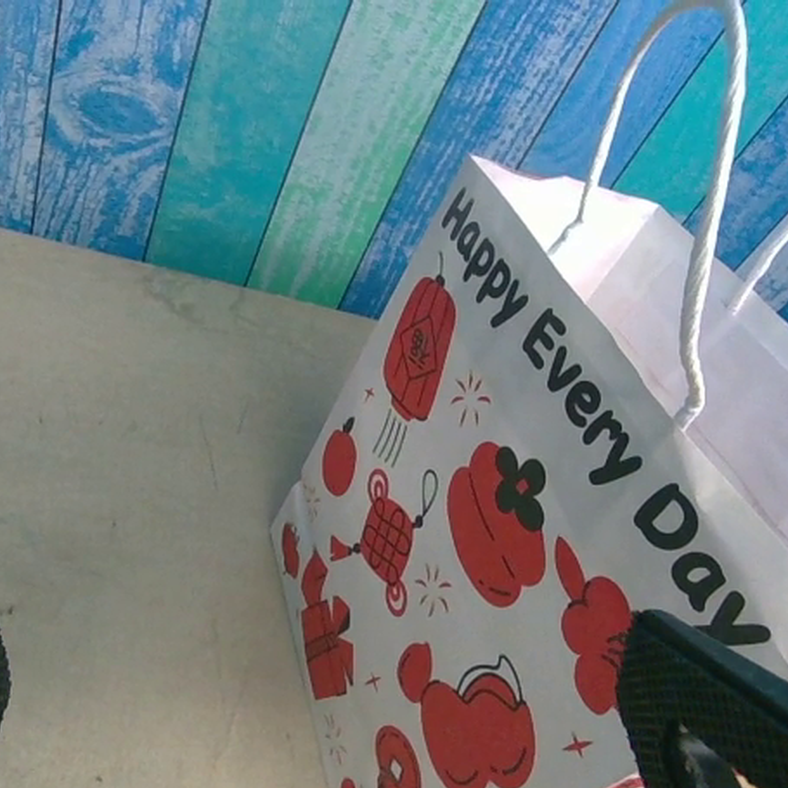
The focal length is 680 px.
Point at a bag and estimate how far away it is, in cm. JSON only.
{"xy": [499, 494], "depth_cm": 23.7}
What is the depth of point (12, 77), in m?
0.487
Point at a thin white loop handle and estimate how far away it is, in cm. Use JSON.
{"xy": [704, 250], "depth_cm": 12.9}
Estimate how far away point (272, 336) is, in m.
0.579
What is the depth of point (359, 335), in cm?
63.0
